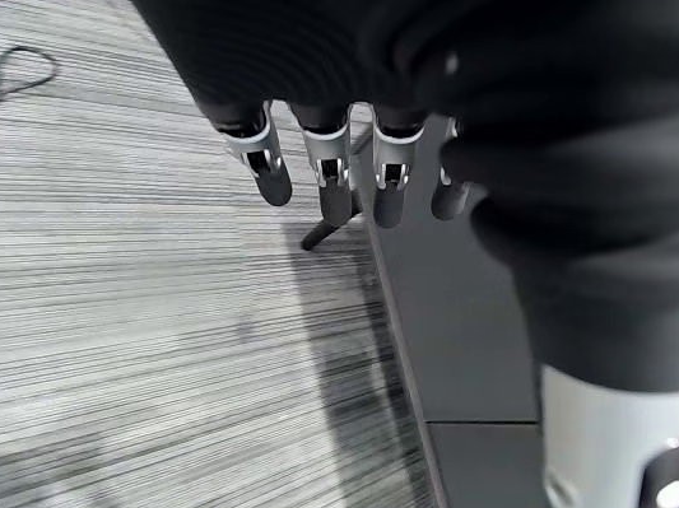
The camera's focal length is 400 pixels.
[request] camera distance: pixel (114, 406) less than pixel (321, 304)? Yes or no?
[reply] Yes
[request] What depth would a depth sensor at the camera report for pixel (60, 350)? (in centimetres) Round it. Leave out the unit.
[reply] 50
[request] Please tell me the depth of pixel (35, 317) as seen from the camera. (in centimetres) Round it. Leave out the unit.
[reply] 50
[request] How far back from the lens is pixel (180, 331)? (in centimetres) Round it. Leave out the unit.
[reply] 57
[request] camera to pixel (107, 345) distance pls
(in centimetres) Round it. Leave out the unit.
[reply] 52
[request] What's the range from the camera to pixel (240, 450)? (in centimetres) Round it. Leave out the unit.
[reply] 56
